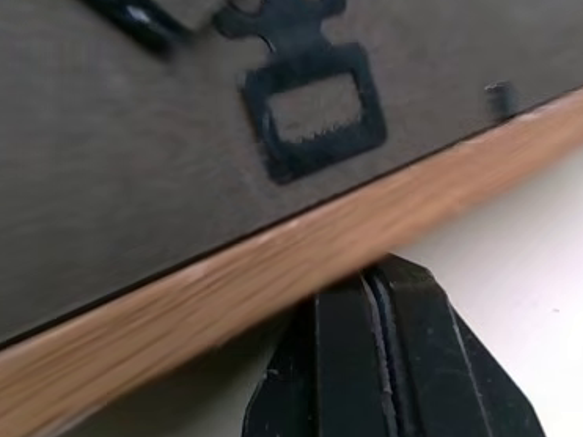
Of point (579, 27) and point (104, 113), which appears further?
point (579, 27)

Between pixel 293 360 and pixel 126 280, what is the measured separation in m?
0.02

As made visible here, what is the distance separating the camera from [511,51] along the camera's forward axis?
0.10m

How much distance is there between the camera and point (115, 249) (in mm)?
68

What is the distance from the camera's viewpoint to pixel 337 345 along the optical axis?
7.0 centimetres

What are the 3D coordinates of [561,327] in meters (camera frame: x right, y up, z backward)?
(0.051, -0.021, -0.116)

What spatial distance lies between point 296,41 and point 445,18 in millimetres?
27

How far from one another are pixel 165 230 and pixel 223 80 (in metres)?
0.02

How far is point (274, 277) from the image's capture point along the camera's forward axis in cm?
7.4

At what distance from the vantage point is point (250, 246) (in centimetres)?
7.4

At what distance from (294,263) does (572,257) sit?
7.6 cm

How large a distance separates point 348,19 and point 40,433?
0.215ft

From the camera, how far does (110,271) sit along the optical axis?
6.8cm

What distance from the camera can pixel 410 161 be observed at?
87 millimetres

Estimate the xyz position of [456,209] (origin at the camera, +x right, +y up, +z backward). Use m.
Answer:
(0.024, 0.001, -0.091)

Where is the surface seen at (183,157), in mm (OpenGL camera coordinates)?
(-13, 7, -73)

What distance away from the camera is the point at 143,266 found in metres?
0.07

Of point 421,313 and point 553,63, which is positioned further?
point 553,63

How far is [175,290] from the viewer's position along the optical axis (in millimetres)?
69

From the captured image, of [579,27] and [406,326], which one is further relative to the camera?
[579,27]
